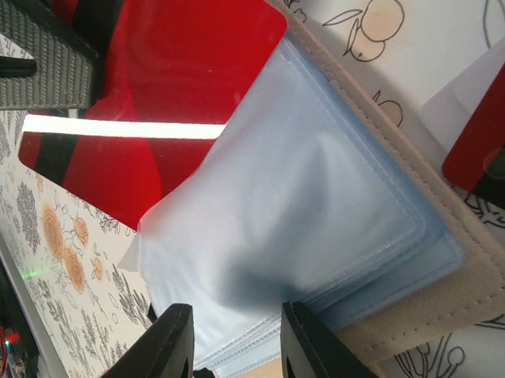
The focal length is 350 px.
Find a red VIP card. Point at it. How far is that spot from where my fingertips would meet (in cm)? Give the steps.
Where the fingertips would meet: at (242, 321), depth ≈ 9.5 cm
Red VIP card: at (192, 46), depth ≈ 8.9 cm
Ahead = object depth - fingertip depth = 8.9 - 9.5 = -0.6 cm
Right of the fingertips ≈ -1.3 cm
Down from the fingertips ≈ -7.3 cm
Total distance = √(ahead² + right² + down²) = √((-0.6)² + (-1.3)² + (-7.3)²) = 7.4 cm
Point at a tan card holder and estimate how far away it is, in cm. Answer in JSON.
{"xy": [485, 289], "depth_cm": 6.8}
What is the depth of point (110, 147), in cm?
10.8
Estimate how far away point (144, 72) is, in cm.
9.4
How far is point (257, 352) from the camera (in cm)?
10.8
